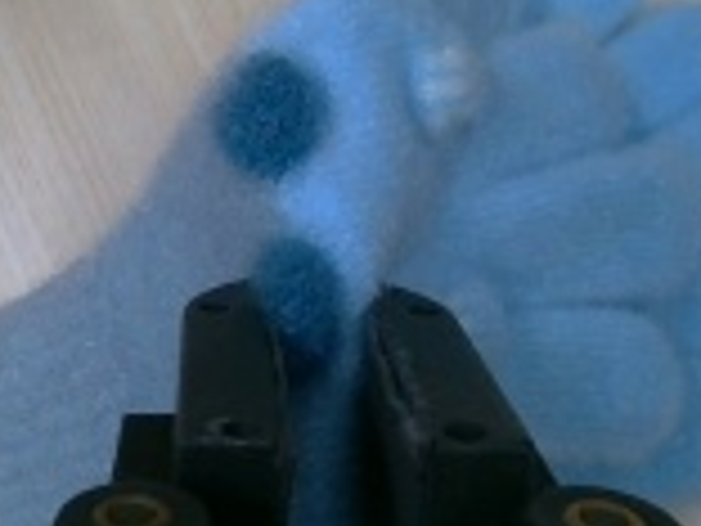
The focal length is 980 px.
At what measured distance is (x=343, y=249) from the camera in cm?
9.1

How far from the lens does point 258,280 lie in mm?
91

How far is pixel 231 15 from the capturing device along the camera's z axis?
0.169 metres

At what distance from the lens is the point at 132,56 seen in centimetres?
16.7

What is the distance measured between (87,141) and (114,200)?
0.038ft

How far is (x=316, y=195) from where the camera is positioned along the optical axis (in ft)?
0.297

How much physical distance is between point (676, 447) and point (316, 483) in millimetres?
86

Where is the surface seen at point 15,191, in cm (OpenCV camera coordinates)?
(-5.9, -1.3, 16.5)

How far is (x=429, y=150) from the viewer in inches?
3.95

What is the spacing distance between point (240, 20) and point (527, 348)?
79 millimetres

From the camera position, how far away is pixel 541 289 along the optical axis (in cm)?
12.1

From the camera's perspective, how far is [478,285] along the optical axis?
0.113 meters

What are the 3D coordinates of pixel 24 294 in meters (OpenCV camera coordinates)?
(-0.056, 0.005, 0.162)

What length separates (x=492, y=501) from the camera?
6.8 cm

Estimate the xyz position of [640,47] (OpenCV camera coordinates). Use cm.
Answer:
(4.5, -3.4, 16.2)
